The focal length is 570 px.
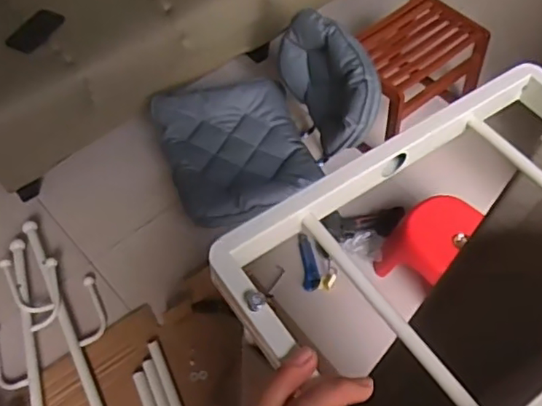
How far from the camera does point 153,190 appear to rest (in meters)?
1.61

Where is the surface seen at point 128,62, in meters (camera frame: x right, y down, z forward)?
(-0.375, -0.371, 1.513)

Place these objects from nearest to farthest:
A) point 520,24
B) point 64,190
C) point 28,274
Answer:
1. point 28,274
2. point 64,190
3. point 520,24

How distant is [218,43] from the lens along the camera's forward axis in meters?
1.69

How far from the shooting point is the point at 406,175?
65.13 inches

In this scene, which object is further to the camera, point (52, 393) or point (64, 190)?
point (64, 190)

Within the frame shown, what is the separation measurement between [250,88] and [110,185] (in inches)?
19.87

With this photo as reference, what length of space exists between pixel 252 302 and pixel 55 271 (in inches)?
48.32

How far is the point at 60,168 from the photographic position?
1582 mm

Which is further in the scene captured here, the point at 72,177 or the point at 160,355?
the point at 72,177

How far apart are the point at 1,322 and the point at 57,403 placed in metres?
0.26

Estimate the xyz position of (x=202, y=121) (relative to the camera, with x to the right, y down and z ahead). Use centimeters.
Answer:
(-19.8, -23.5, 164.9)

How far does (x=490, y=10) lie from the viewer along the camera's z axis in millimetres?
2427

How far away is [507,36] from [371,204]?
4.219 feet

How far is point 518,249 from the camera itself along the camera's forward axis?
1.972ft

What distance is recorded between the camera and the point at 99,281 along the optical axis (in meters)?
1.46

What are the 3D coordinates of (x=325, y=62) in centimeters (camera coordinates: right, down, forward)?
(14.4, -37.4, 152.2)

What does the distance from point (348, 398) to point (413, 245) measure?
1.14m

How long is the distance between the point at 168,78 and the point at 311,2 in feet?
1.88

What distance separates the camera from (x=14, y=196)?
1.59 metres

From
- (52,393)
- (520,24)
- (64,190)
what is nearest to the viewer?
(52,393)

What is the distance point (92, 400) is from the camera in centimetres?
129.0

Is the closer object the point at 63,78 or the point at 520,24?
the point at 63,78
